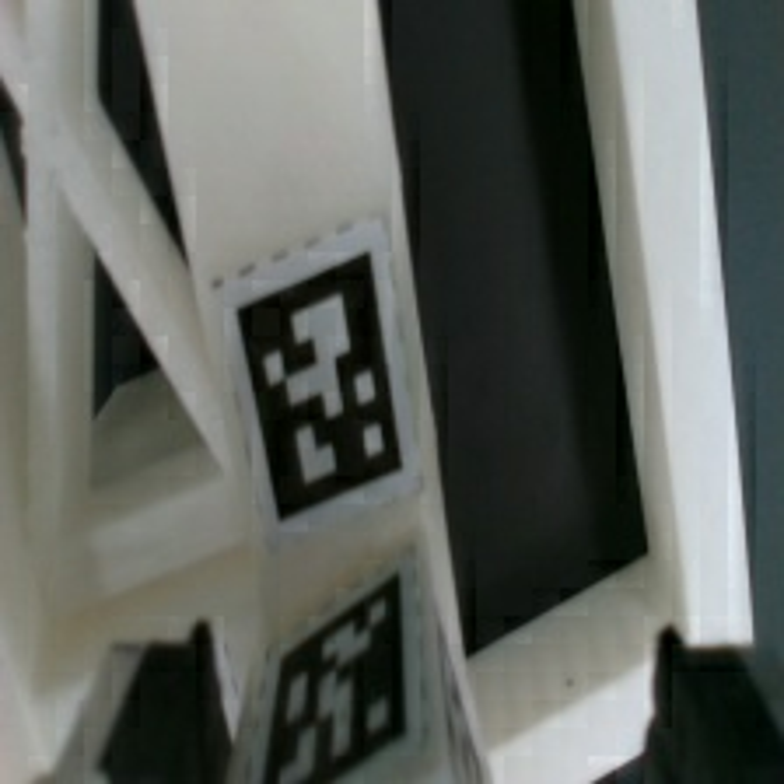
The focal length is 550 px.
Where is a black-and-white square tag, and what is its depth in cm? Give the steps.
Position in the image: (320, 369)
Opposite edges: (239, 389), (405, 366)
Apparent size = sqrt((405 - 239)**2 + (389 - 366)**2) = 168 px
True size ~ 2.5 cm
Distance from the camera = focal length * true size / apparent size = 550 * 2.5 / 168 = 8.2 cm
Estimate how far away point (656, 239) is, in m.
0.151
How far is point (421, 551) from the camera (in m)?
0.086
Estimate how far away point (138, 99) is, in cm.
16.7
